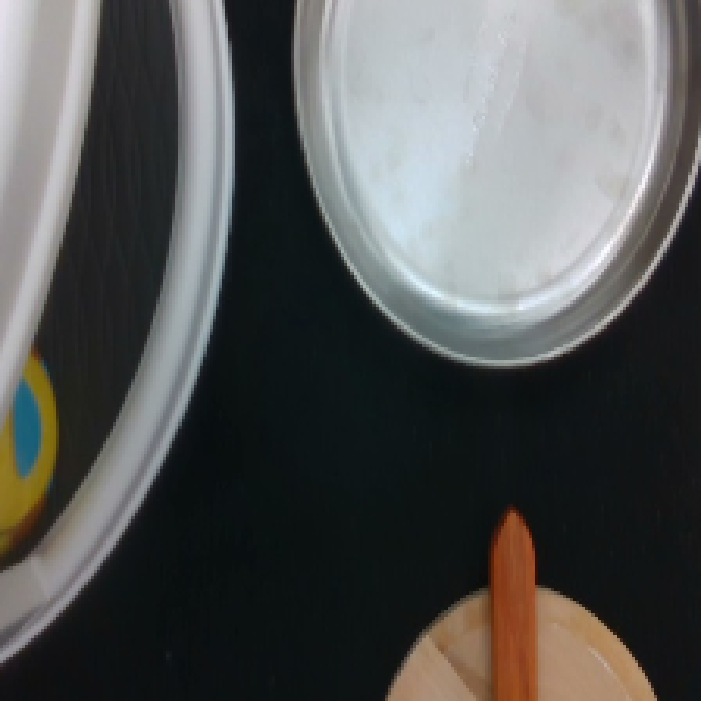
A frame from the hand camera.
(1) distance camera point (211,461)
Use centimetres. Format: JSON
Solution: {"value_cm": 31.7}
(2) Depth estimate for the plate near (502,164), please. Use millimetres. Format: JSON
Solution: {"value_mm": 320}
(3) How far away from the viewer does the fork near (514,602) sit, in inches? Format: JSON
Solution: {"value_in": 12.1}
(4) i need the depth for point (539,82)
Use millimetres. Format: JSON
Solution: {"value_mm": 321}
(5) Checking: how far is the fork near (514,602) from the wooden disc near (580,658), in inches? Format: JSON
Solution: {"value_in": 1.3}
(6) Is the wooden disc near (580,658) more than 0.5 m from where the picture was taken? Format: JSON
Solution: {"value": false}
